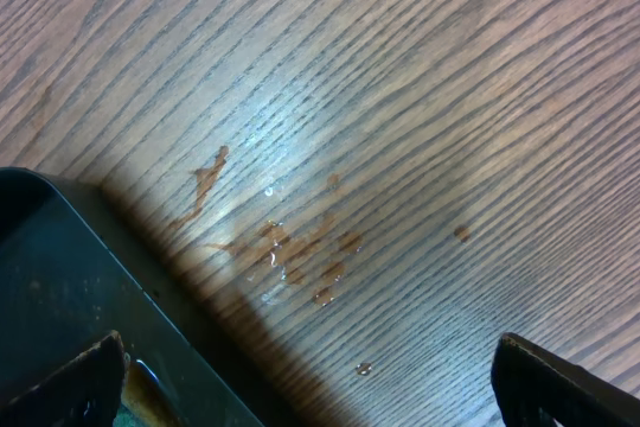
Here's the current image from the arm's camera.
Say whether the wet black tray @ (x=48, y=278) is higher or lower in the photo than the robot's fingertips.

higher

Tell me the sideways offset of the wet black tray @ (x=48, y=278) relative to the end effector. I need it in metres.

left 0.134

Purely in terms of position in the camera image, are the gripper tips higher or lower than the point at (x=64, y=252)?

lower

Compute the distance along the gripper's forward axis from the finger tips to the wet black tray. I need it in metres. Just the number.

0.092

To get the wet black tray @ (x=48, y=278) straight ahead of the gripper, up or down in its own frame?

down

